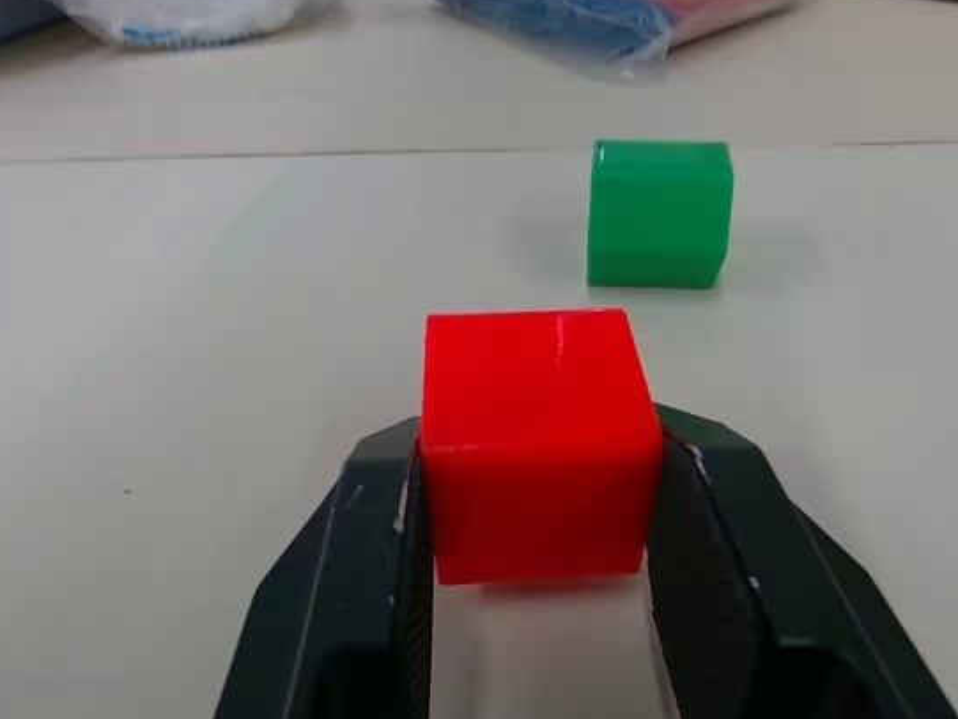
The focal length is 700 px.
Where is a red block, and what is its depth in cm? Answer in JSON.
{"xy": [539, 441], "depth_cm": 8.0}
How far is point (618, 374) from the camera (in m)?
0.088
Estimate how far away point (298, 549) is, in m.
0.066
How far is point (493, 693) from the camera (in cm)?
8.7
